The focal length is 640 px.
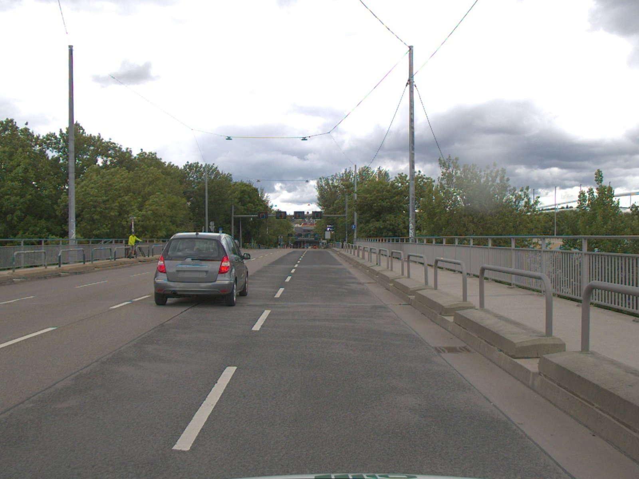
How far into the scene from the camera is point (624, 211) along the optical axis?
124 ft

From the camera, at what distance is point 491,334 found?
28.0ft

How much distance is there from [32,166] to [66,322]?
6325 cm

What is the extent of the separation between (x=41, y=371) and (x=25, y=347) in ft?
5.26

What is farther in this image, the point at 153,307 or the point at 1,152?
the point at 1,152

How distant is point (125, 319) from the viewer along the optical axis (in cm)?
1164

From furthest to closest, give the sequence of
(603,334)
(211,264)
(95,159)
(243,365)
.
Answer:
(95,159) > (211,264) > (603,334) > (243,365)

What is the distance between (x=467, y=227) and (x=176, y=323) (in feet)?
99.5

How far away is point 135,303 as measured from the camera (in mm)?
14615

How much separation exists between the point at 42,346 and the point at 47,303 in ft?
22.6

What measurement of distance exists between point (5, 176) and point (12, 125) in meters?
5.99

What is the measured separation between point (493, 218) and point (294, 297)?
22028 millimetres

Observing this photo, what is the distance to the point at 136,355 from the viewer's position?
8.11 meters

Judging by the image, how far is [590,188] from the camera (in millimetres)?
38943

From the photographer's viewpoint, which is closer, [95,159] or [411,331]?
[411,331]

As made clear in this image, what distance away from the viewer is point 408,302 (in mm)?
15364

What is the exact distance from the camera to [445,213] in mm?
35997

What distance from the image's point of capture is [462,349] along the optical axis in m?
8.81

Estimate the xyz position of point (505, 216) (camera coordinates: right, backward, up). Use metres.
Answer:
(11.56, -39.83, 1.37)

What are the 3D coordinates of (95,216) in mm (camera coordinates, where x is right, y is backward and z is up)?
(-21029, -61037, 2068)

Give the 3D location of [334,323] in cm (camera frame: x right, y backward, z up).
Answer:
(28, -1152, -143)

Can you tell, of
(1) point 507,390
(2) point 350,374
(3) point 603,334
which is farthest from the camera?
(3) point 603,334

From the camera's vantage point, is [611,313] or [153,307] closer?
[611,313]
